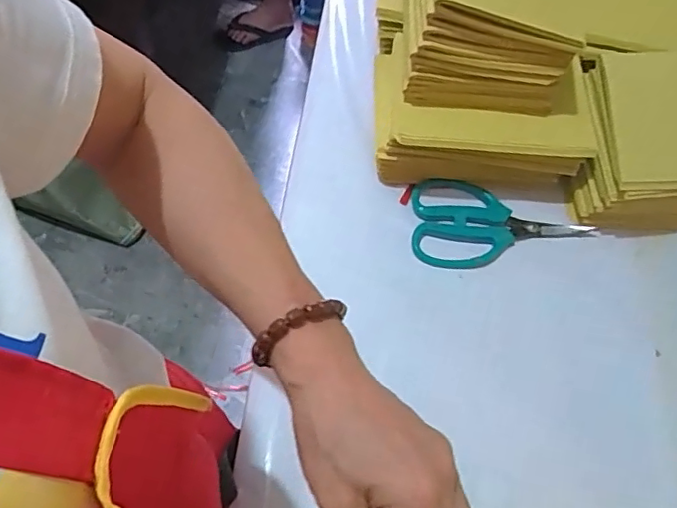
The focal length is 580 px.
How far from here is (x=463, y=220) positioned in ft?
1.605

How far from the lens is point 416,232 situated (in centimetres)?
48.6

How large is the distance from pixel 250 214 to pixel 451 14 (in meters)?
0.210

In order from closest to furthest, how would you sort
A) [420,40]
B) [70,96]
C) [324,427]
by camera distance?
[70,96], [324,427], [420,40]

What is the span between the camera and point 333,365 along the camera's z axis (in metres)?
0.283

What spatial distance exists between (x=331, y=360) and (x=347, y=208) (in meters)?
0.237

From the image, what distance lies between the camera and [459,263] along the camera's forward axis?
1.550 ft

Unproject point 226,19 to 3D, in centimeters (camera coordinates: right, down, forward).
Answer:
(-39.7, -83.0, 203.7)

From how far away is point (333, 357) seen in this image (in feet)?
0.934

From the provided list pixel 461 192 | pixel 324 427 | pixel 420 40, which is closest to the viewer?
pixel 324 427

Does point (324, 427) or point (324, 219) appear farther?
point (324, 219)

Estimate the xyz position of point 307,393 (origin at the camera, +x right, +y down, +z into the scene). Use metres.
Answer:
(-0.015, 0.066, 0.272)

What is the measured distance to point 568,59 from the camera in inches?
16.76

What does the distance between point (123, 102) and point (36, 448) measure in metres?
0.197

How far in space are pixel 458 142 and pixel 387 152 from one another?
0.057 m

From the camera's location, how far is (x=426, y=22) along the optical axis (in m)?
0.410

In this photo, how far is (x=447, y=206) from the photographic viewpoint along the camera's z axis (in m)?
0.494

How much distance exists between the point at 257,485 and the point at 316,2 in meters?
1.816

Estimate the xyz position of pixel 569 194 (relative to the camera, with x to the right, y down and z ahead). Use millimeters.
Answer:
(202, -52, 503)

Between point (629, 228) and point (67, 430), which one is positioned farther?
point (629, 228)

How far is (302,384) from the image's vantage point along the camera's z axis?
27.4 centimetres

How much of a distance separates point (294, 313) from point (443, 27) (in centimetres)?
24.9
